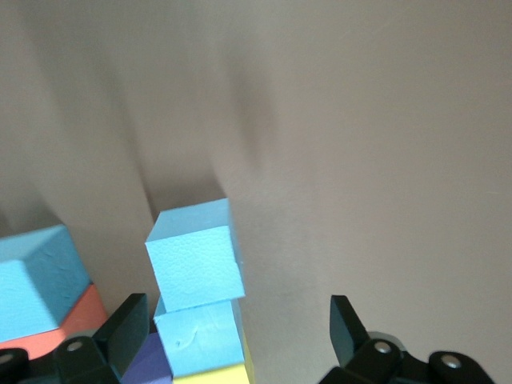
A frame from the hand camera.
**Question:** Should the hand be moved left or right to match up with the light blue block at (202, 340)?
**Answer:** left

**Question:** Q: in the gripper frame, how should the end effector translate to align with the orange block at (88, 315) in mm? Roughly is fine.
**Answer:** 135 millimetres left / 49 millimetres down

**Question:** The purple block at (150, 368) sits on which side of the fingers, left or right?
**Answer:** left

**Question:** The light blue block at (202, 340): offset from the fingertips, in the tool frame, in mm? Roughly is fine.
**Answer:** 33 millimetres left / 53 millimetres down / 65 millimetres forward

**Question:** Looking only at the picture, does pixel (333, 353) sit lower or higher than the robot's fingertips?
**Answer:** lower

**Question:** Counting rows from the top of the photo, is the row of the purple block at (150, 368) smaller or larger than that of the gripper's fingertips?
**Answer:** larger

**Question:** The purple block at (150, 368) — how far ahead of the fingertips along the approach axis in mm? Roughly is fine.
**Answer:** 87 millimetres

